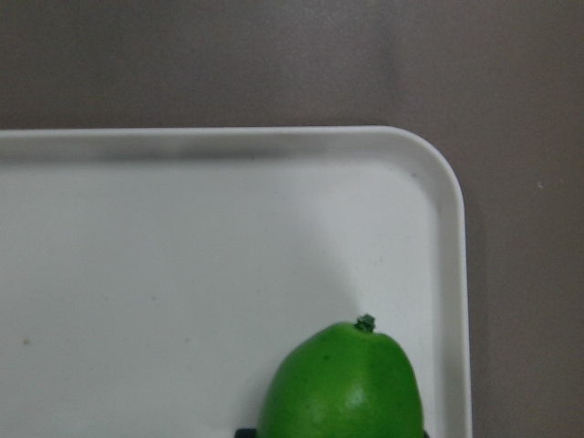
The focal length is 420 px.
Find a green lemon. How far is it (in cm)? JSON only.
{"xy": [345, 385], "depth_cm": 13.2}
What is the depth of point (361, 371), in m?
0.136
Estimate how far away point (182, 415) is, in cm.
16.7
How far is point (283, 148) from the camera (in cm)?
17.0
